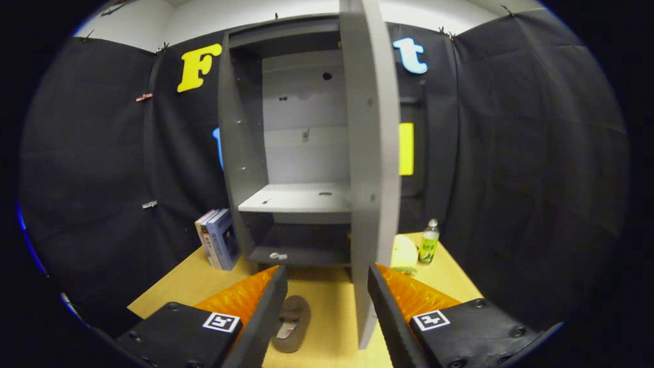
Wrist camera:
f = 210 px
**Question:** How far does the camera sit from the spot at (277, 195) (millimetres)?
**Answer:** Approximately 689 millimetres.

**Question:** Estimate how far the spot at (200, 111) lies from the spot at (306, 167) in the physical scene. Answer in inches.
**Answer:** Approximately 23.9 inches.

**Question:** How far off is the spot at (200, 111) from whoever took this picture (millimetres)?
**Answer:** Approximately 819 millimetres.

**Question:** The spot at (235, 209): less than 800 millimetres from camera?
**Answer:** Yes.

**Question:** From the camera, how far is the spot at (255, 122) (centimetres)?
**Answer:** Approximately 70.9 centimetres.

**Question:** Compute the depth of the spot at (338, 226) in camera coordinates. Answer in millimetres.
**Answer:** Approximately 841 millimetres.

